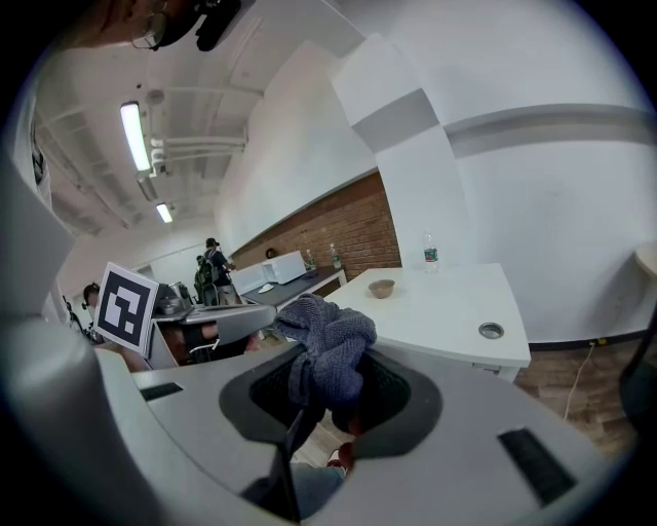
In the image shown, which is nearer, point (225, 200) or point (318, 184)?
point (318, 184)

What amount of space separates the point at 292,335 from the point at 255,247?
3.237 meters

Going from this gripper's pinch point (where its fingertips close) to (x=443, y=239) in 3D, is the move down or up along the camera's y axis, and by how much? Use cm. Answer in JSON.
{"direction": "up", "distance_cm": 17.9}

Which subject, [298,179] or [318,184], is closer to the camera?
[318,184]

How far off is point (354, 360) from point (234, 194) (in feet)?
11.511

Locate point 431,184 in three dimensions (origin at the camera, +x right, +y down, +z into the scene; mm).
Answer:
(495, -403, 657)

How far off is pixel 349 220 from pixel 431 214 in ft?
2.278

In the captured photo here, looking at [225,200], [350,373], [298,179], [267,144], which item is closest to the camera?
[350,373]

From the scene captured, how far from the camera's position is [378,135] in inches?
26.59

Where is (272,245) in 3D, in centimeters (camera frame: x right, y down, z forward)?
(-96.9, -30.4, 235.3)

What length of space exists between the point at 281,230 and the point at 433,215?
1.824 m

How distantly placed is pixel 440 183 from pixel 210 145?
9.191ft

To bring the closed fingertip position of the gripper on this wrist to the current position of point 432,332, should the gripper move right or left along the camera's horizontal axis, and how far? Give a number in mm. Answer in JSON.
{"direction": "right", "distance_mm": 272}

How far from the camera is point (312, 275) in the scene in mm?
1373

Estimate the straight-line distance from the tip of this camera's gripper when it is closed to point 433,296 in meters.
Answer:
0.554

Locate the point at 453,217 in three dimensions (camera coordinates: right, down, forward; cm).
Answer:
(59.1, -23.2, 63.9)

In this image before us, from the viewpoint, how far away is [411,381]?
5.2 centimetres

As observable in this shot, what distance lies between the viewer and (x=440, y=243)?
0.719 metres

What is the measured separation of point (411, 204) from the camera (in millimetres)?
764

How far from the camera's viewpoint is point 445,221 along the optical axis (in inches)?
26.50

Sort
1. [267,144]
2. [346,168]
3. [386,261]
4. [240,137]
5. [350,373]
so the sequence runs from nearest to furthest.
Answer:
1. [350,373]
2. [346,168]
3. [386,261]
4. [267,144]
5. [240,137]

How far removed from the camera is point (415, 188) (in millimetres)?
719

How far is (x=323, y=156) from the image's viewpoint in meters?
1.075

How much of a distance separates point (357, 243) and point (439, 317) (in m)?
0.971

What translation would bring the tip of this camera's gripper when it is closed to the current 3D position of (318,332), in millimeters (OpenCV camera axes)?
(-2, -11, -16)

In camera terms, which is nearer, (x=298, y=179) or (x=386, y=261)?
(x=386, y=261)

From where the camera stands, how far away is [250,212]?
2255 mm
